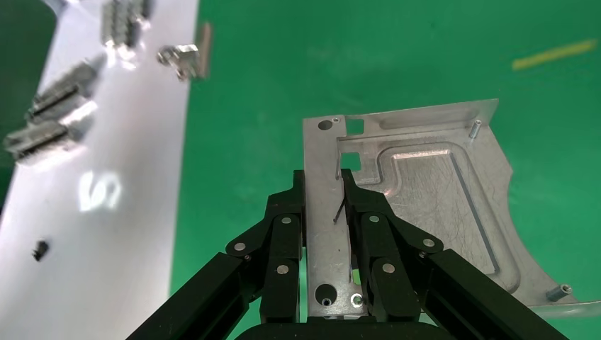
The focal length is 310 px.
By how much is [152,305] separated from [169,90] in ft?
1.218

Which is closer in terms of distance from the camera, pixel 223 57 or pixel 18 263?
pixel 223 57

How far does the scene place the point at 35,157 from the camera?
0.598m

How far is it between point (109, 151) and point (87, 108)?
5.37 inches

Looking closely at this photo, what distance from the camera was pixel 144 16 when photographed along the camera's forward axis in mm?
671

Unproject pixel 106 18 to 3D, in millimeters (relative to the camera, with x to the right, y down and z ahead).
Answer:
(-446, -356, 699)

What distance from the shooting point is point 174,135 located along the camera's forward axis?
533mm

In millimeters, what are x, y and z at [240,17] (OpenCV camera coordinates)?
(-74, -191, 374)

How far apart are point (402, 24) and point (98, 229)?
1.811ft

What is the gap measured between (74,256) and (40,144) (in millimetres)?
246

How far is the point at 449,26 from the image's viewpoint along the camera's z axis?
0.975 ft

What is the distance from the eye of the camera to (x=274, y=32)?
0.352m

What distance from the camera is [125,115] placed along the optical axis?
59.0 cm

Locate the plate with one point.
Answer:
(433, 192)

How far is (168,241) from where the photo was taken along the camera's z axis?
47.1 centimetres

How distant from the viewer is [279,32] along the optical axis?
350mm

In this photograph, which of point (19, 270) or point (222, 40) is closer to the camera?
point (222, 40)
